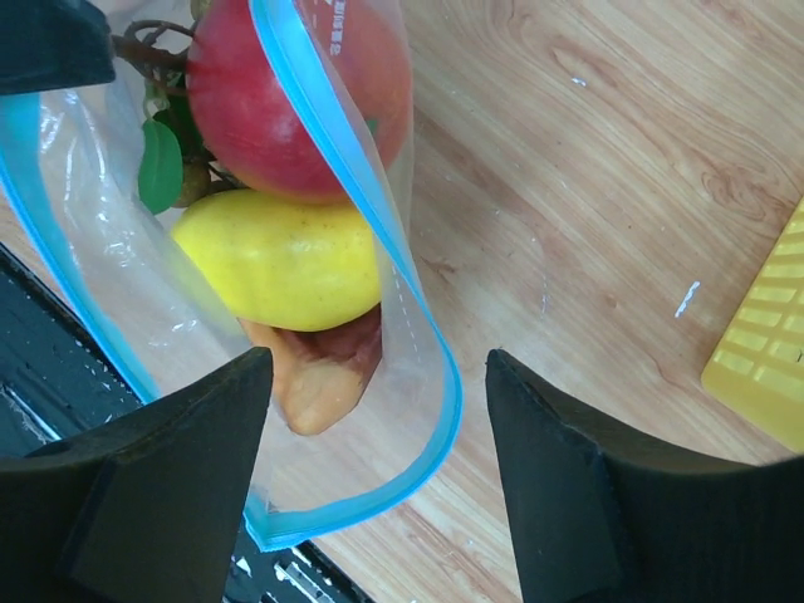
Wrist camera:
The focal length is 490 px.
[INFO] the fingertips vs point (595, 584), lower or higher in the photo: higher
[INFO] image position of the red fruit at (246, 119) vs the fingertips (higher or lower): higher
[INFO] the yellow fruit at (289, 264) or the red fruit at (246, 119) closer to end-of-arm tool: yellow fruit
